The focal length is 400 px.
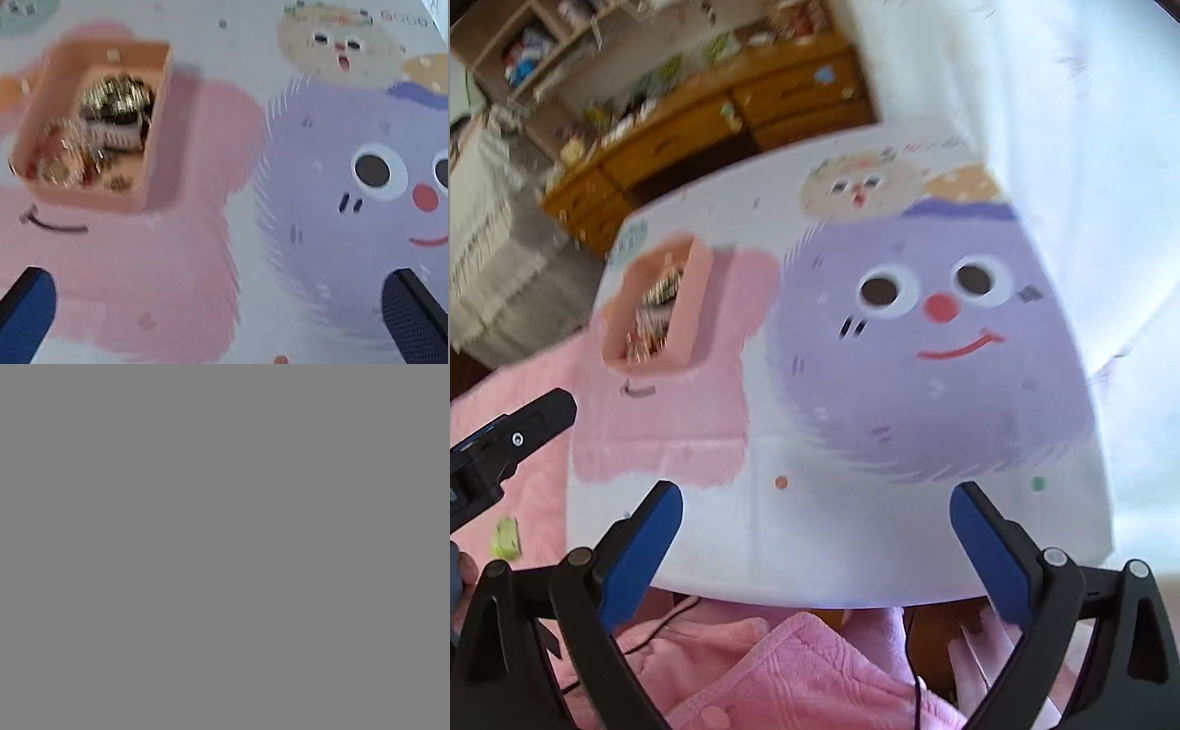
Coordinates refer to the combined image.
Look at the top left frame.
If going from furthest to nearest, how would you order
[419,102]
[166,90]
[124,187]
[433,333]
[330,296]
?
1. [419,102]
2. [166,90]
3. [124,187]
4. [330,296]
5. [433,333]

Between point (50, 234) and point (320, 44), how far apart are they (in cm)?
38.4

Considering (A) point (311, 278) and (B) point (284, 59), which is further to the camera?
(B) point (284, 59)

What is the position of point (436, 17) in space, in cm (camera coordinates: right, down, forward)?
(33.3, -25.0, 52.2)

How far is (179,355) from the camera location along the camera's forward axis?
0.31 meters

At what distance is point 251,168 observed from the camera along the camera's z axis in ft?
1.28

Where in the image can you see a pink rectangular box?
(146, 83)

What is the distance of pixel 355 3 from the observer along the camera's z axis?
0.53 meters

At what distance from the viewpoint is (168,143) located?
0.40 meters

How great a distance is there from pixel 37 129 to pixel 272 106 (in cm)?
24.8

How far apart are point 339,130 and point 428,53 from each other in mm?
222

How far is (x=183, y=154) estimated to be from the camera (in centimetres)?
39.1

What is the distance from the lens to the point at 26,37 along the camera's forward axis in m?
0.46

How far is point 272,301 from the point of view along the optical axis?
33.3 centimetres

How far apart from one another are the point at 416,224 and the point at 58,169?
1.186ft

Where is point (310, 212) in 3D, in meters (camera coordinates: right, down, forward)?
(0.082, 0.030, 0.372)

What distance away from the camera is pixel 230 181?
38.1 centimetres

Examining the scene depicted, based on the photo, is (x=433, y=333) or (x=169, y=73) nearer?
(x=433, y=333)
